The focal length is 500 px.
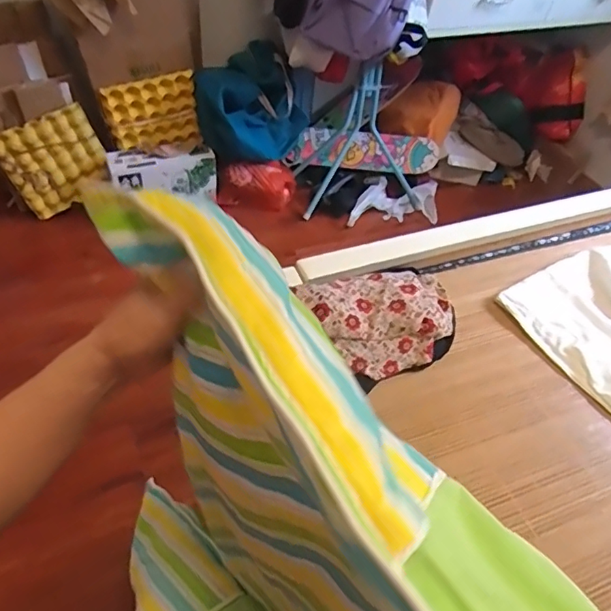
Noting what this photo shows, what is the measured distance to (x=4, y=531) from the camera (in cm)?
103.5

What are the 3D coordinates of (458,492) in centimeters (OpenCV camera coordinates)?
(8.5, 10.4, 28.6)

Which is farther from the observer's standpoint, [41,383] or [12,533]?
[12,533]

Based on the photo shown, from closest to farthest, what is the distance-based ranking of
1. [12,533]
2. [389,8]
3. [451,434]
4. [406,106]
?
1. [451,434]
2. [12,533]
3. [389,8]
4. [406,106]

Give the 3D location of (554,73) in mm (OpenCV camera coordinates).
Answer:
(865, -807, 1760)

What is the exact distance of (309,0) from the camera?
53.96 inches

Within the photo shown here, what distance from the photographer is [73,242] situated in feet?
5.393

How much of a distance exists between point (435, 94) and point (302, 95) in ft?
1.659

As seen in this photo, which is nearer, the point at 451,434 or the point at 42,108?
the point at 451,434

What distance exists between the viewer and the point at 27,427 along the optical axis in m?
0.347

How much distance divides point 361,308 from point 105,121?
112.4 cm

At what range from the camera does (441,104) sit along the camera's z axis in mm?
1835

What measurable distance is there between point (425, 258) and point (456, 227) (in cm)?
10.4

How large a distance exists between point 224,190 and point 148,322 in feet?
4.592

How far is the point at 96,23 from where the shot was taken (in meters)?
1.298

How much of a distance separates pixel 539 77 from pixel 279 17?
94.1 centimetres

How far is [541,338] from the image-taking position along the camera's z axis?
94.9 centimetres

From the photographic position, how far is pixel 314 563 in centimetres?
41.1

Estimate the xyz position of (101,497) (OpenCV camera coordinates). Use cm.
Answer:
(-46.2, 43.5, 113.3)

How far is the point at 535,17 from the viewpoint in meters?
1.544

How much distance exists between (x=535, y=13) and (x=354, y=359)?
4.425 ft

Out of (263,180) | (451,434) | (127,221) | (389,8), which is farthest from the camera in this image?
(263,180)

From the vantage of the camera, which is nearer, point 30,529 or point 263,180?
point 30,529
